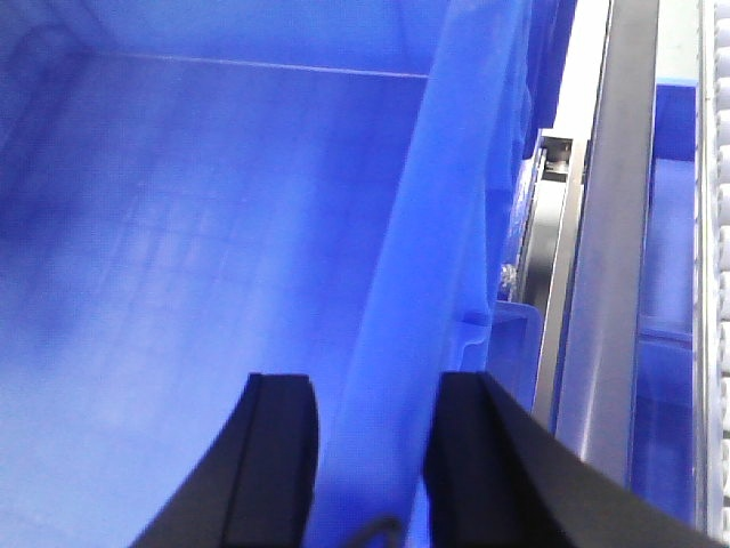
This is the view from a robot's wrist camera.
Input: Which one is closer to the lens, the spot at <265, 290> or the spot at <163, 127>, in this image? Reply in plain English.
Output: Of the spot at <163, 127> and the spot at <265, 290>, the one nearer the lens is the spot at <265, 290>.
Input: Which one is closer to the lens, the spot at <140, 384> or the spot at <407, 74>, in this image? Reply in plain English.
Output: Of the spot at <407, 74> and the spot at <140, 384>, the one nearer the lens is the spot at <140, 384>.
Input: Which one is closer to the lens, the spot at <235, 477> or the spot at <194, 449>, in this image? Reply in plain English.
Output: Of the spot at <194, 449> and the spot at <235, 477>, the one nearer the lens is the spot at <235, 477>.
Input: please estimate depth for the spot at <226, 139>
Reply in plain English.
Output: From the viewpoint of this photo, the spot at <226, 139> is 32.8 cm away.
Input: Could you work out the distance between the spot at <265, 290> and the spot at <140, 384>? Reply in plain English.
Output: In the real scene, the spot at <265, 290> and the spot at <140, 384> are separated by 7.5 cm, point to point.
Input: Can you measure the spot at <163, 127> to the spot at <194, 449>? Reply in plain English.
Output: The spot at <163, 127> and the spot at <194, 449> sit about 19.0 cm from each other.
